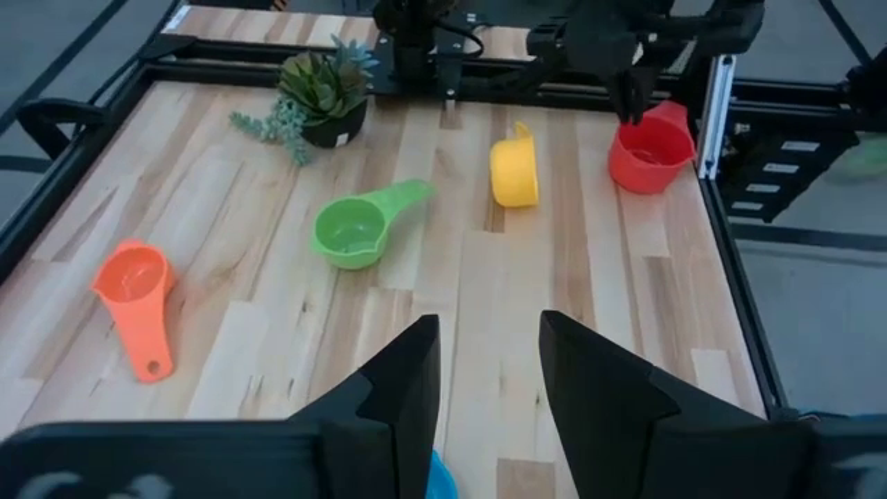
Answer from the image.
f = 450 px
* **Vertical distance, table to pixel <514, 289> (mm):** 0
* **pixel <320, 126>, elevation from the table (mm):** 50
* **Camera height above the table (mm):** 395
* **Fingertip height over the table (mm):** 294
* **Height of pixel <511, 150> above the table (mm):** 66
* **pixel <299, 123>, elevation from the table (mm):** 59
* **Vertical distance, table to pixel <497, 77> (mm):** 22
